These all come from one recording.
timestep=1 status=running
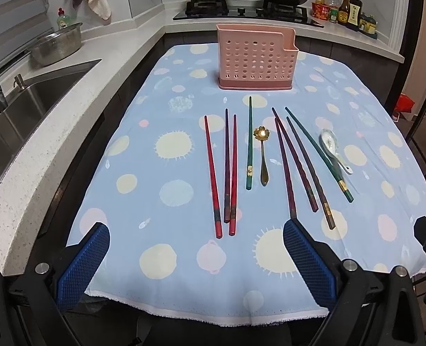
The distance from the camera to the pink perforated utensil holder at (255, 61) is 0.411 m.
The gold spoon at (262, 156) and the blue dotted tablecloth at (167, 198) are 0.163 m apart.
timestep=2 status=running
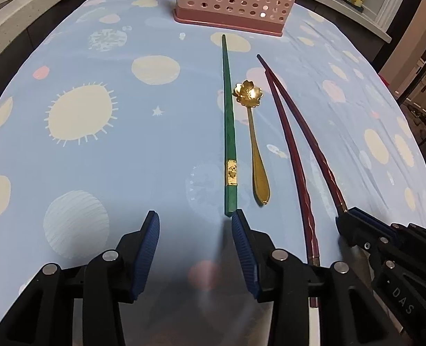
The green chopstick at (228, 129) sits 0.169 m from the camera.
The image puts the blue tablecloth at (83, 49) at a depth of 0.182 m.
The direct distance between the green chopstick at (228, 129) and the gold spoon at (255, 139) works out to 0.024 m.
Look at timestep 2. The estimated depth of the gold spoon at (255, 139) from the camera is 0.172 m.
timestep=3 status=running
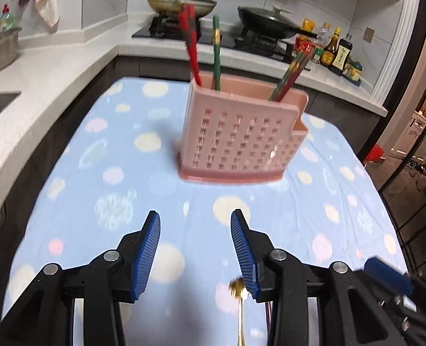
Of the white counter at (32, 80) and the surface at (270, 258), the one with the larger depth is the white counter at (32, 80).
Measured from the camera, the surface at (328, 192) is 0.371 m away.
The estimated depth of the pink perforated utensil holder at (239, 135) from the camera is 0.266 m.
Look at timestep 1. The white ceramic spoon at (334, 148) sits 0.346 m from the camera.
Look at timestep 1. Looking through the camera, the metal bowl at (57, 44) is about 0.540 m away.
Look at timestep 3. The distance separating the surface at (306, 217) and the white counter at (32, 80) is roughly 0.631 m.
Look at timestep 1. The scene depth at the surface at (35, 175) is 0.235 m.
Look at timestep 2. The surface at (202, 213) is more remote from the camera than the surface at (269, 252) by 0.051 m.
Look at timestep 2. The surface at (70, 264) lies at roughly 0.100 m from the camera.
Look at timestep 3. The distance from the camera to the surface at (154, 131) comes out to 0.367 m.
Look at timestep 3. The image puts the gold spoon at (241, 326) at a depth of 0.191 m.
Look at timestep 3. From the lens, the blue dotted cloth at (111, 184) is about 0.272 m away.
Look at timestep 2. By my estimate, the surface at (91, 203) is 0.120 m from the camera.
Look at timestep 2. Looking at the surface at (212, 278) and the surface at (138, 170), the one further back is the surface at (138, 170).
